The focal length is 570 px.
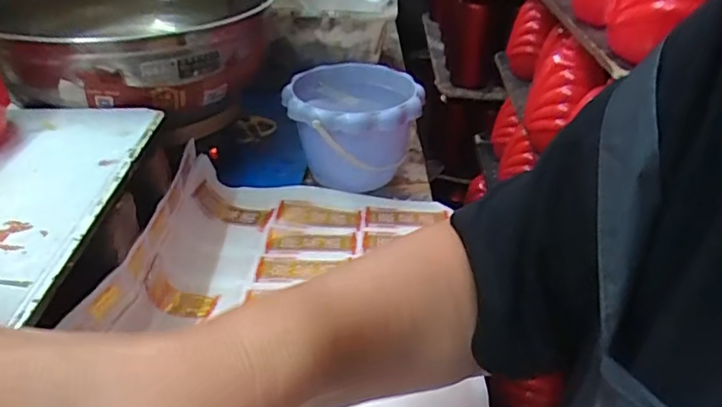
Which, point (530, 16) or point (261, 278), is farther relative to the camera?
point (530, 16)

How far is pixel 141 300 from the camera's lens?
0.475 metres

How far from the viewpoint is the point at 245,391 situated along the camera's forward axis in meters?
0.192

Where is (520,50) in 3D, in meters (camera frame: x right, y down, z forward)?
(0.279, -0.266, 1.002)

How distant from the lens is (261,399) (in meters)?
0.197

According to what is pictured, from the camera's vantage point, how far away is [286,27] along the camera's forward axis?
3.386ft

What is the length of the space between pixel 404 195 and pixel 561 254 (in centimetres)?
42.4

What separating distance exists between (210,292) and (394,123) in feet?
0.855

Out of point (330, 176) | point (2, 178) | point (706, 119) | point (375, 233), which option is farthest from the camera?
point (330, 176)

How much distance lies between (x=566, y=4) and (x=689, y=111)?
1.756 feet

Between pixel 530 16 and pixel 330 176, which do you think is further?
pixel 530 16

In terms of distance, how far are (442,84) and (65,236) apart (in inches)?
43.82

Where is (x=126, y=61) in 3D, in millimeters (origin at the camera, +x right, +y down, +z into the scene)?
(-218, -132, 532)

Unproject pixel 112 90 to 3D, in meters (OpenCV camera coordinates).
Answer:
(-0.233, -0.106, 0.538)

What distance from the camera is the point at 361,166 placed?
665 mm

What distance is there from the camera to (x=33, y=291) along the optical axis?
1.114 feet

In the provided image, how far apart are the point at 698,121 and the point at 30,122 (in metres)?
0.537

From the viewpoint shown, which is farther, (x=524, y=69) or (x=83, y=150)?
(x=524, y=69)

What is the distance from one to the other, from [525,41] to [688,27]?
31.75 inches

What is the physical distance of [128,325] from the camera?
46.0 cm

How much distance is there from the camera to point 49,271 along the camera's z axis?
13.90 inches

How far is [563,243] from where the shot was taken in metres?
0.271

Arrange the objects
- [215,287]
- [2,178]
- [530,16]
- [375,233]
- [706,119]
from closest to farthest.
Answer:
[706,119]
[2,178]
[215,287]
[375,233]
[530,16]
